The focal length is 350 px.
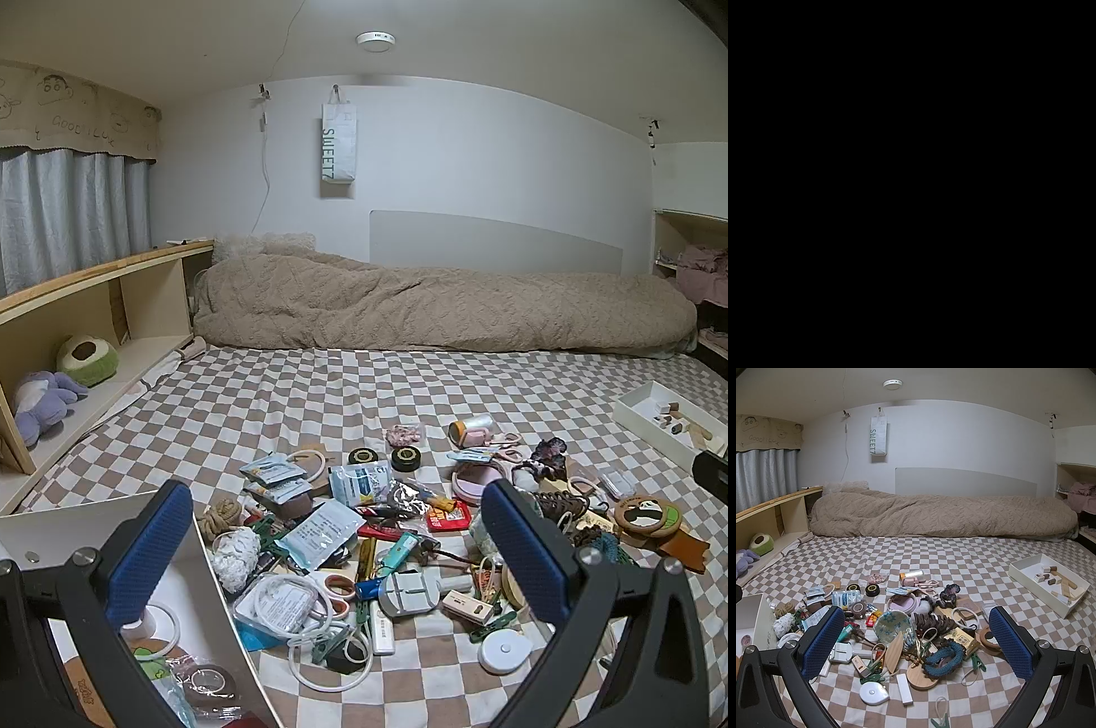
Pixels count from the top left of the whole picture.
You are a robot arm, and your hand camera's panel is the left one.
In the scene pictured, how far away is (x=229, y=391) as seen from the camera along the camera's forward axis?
0.728 metres

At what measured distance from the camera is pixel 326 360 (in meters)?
0.914

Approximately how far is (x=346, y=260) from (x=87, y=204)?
909mm

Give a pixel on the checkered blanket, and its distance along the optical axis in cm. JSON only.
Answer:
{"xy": [281, 403], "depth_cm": 69.1}

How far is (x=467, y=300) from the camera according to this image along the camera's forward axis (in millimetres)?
1038

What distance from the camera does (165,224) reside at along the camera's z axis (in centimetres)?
114.7

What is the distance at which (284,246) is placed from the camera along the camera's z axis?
3.458 ft

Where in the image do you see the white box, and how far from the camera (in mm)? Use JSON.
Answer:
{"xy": [58, 538], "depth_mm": 220}

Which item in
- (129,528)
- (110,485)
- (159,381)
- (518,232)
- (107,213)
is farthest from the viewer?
(518,232)

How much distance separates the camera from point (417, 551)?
1.231 feet

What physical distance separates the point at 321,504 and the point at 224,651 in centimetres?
24.0

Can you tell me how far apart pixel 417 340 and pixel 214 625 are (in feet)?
2.888

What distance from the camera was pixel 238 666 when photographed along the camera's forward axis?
20.9cm

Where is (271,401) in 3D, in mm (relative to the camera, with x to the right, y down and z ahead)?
(-192, 77, 699)

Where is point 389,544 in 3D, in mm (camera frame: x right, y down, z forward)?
(37, 230, 398)

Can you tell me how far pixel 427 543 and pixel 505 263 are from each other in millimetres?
1159

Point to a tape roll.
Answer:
(209, 680)

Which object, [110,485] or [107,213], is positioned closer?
[110,485]

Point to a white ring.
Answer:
(159, 616)

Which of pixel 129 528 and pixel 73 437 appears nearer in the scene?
pixel 129 528

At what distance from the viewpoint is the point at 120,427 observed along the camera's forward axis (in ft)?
1.779
